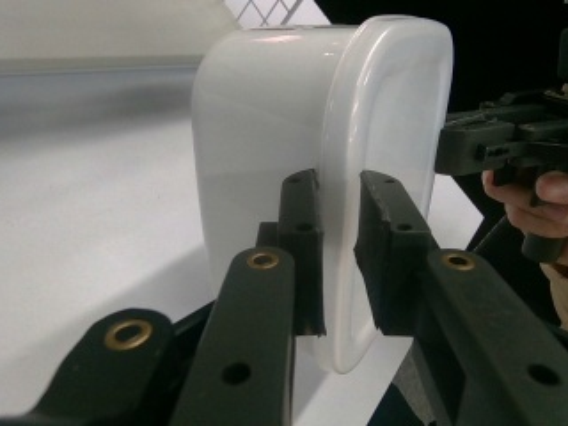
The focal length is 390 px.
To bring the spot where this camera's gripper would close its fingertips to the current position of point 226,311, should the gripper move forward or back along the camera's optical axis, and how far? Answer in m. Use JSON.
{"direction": "back", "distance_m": 0.045}

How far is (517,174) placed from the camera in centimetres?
23.5

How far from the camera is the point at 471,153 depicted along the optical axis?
0.186 m

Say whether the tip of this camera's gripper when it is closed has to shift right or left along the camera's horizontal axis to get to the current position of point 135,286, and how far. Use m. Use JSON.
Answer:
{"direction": "left", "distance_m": 0.092}

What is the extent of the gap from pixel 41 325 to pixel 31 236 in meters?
0.045

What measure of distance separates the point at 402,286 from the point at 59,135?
0.737ft

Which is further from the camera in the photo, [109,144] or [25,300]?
[109,144]

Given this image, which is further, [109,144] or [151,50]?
[151,50]

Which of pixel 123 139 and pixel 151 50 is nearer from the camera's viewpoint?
pixel 123 139

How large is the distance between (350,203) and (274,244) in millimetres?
38

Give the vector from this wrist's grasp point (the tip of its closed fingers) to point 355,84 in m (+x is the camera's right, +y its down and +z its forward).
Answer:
(0.008, -0.032, 0.001)

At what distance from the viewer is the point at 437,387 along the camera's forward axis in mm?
71

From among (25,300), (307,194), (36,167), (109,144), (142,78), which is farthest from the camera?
(142,78)

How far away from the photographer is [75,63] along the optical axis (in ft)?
0.818

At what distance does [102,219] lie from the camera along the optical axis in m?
0.222

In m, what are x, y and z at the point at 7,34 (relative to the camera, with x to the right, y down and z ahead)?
(-0.157, -0.102, 0.231)

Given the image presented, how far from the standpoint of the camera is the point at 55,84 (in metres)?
0.248

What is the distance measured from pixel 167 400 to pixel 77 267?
6.56 inches

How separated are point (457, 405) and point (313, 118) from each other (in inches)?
3.38

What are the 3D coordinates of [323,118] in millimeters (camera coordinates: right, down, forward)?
(12, -28, 112)

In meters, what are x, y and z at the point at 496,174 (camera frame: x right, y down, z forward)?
(0.138, -0.025, 0.241)

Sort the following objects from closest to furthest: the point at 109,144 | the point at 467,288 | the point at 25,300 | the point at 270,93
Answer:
the point at 467,288, the point at 270,93, the point at 25,300, the point at 109,144

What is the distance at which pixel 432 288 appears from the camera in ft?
0.225

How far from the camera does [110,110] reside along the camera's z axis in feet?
0.860

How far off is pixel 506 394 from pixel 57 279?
0.201 metres

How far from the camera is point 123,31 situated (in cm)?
28.5

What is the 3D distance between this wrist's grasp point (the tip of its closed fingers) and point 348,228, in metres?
0.018
